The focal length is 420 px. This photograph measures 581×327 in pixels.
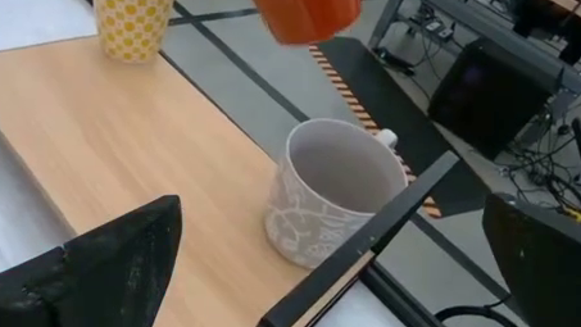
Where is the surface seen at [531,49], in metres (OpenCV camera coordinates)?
(1.174, -0.556, 1.972)

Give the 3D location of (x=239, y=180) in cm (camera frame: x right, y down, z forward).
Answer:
(-4.9, 1.5, 39.7)

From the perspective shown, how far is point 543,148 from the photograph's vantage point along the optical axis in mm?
2484

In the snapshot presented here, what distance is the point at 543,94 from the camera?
1.92 m

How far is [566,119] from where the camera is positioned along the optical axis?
8.710 feet

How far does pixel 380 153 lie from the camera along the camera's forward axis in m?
0.35

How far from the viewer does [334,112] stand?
2.10 m

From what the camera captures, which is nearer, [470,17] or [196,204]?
[196,204]

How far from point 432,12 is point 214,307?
110.78 inches

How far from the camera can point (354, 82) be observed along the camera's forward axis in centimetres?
238.1

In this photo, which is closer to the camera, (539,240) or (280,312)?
(539,240)

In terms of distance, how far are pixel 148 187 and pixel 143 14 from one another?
0.19m

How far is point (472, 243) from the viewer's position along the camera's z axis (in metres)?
1.76

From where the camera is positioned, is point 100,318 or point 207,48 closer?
point 100,318

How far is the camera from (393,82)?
2528 mm

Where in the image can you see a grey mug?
[328, 195]

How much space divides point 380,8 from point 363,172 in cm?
330.0

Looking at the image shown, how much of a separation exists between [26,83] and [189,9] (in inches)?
85.58
